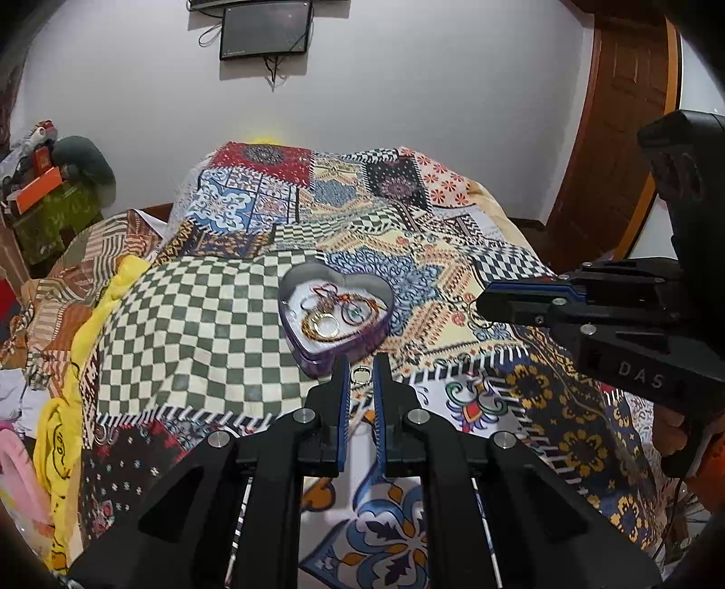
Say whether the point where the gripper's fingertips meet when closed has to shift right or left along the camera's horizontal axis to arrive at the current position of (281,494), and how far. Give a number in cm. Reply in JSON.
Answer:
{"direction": "left", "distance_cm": 1.8}

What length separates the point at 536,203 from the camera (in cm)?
182.6

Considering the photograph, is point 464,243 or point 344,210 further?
point 344,210

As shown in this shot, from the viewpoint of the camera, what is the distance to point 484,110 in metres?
1.260

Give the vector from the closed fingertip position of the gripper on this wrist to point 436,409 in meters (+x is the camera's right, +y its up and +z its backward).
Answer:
(0.047, -0.041, -0.035)

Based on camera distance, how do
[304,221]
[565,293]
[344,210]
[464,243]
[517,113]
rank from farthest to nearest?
[517,113], [344,210], [304,221], [464,243], [565,293]

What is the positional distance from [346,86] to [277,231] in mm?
1097

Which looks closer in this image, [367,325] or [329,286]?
[367,325]

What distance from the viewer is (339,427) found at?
7.7 cm

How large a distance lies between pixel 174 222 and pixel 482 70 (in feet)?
5.373

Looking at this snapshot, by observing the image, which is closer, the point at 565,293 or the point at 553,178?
the point at 565,293

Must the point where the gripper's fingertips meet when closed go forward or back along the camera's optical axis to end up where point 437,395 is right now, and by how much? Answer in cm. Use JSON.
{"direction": "forward", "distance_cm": 4.4}

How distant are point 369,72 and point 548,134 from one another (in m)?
1.322

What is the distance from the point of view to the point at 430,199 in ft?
2.076

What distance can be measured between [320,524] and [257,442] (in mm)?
91

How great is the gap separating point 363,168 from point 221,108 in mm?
901

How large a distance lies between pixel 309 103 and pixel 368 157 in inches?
27.74

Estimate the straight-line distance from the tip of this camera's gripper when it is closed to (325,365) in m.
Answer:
0.085

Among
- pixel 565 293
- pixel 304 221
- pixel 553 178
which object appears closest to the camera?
pixel 565 293

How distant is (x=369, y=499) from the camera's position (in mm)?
119

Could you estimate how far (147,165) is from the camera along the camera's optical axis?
1002 millimetres

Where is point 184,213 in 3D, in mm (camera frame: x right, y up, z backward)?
(-298, 131, -381)

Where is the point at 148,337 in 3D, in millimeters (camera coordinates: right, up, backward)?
(-188, -40, -189)

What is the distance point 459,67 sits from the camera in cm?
106.0

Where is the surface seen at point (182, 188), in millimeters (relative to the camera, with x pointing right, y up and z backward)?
(-386, 223, -476)

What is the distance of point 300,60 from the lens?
91.9 cm

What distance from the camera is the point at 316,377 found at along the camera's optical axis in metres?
0.211
